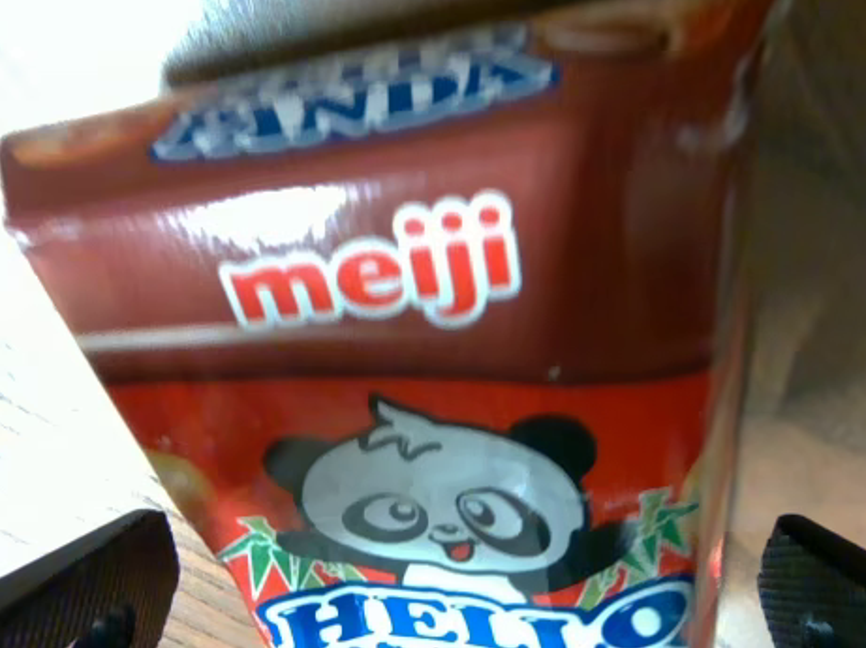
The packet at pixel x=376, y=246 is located 2.5 inches from the end effector's fingertips.
